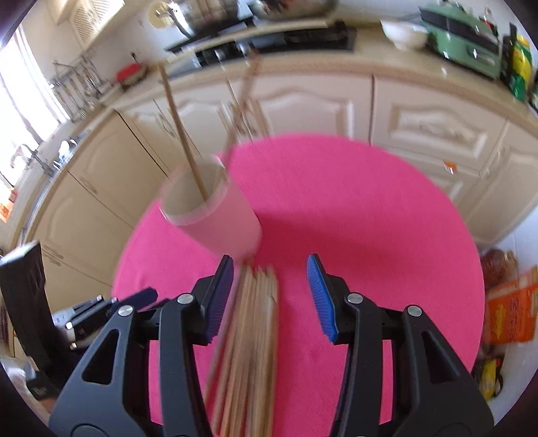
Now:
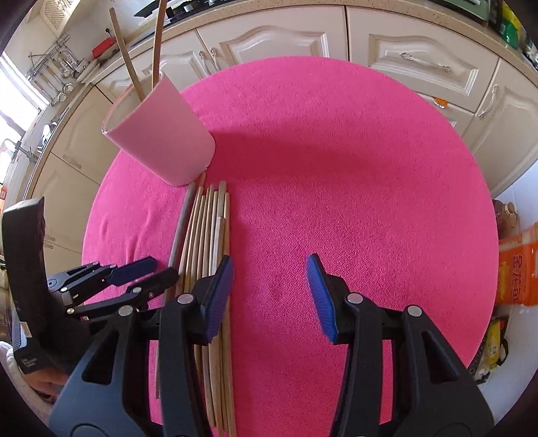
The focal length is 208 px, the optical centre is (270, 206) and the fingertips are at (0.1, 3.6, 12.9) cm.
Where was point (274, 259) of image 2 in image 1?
[314, 332]
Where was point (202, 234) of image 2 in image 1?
[253, 309]
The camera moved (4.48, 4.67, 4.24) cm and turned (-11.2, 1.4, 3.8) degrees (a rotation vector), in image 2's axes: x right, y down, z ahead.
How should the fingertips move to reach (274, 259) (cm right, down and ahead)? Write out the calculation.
Match in image 1: (314, 332)
Lens distortion: too large to triangulate
Depth by eye ≈ 16.3 cm
Right of the camera = (x − centre x) × depth / focal length = (274 − 270) × 16.3 / 208 = 0.3 cm
Down from the camera = (y − centre y) × depth / focal length = (259 − 206) × 16.3 / 208 = 4.2 cm
From the fingertips = (right, down, depth) − fingertips = (0.3, 4.2, 16.3) − (0.1, 3.6, 12.9) = (0.2, 0.6, 3.4) cm
If I closed now, would that point be between the fingertips? no
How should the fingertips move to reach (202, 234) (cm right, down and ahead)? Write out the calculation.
Match in image 1: (253, 309)
Lens distortion: small
Corrected for the turn = (253, 309) rotated by (11.2, -1.4, -3.8) degrees = (254, 263)
Shift in x = 254 − 202 = 52 px
Pixels from centre = 254 − 270 = -16 px
Depth = (focal length × move right − pixels from centre × move ahead) / shift = (208 × 4.48 − (-16) × 4.24) / 52 = (931.84 − (-67.84)) / 52 = 999.68 / 52 = 19.2 cm
Right of the camera ≈ -6.5 cm
Down from the camera ≈ 2.6 cm
From the fingertips = (right, down, depth) − fingertips = (-6.5, 2.6, 19.2) − (0.1, 3.6, 12.9) = (-6.6, -1.0, 6.3) cm
If I closed now, would that point be between the fingertips? no
